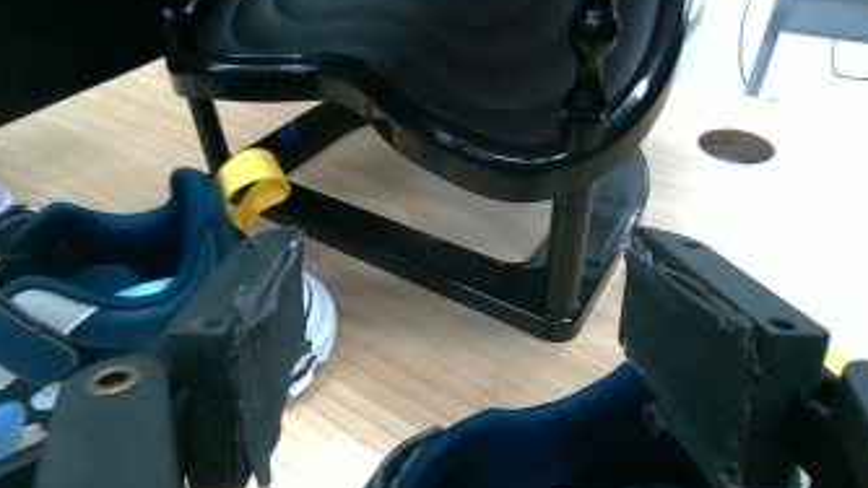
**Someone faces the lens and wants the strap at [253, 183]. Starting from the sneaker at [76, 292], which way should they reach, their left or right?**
Left

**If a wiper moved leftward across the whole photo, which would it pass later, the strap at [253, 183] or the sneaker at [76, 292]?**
The sneaker

